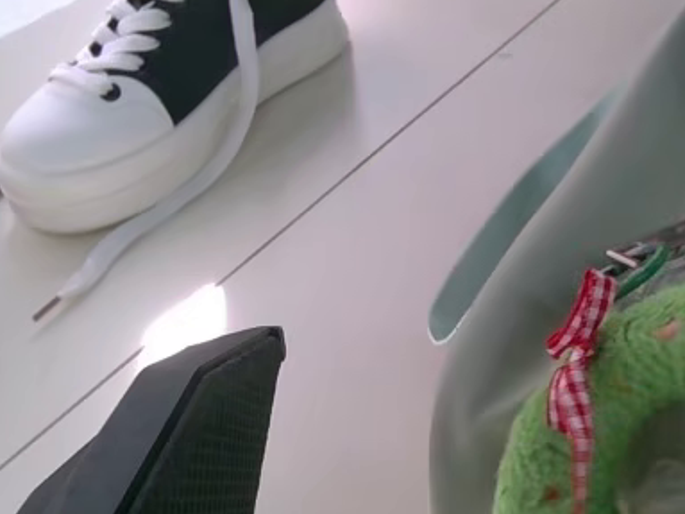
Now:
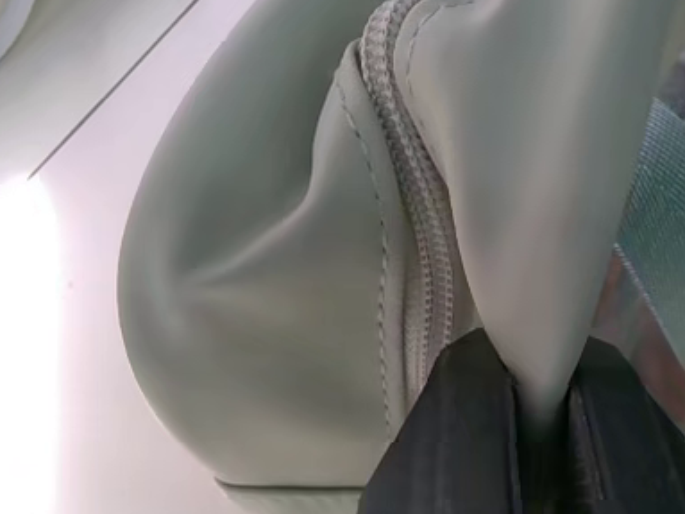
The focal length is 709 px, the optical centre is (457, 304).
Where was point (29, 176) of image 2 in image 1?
[216, 284]
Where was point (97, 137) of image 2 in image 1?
[270, 262]
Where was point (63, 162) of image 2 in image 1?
[241, 278]
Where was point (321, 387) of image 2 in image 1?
[469, 480]
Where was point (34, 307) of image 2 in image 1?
hidden
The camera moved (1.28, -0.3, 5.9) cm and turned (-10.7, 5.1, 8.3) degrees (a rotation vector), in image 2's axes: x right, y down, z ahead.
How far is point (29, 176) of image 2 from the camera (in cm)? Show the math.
Same point in image 1: (216, 284)
Lens distortion: too large to triangulate
Estimated depth ≈ 28.1 cm
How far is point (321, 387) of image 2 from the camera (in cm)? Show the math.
Same point in image 1: (469, 480)
Lens distortion: small
With the camera's turn undone = (469, 480) rotated by (10.7, -5.1, -8.3) degrees = (422, 346)
Shift in x = 422 - 321 = 101 px
Pixels from centre = 422 - 457 = -35 px
Depth = (focal length * move right - pixels from centre * move ahead) / shift = (709 * 1.28 - (-35) * 5.9) / 101 = (907.52 - (-206.5)) / 101 = 1114.02 / 101 = 11.0 cm
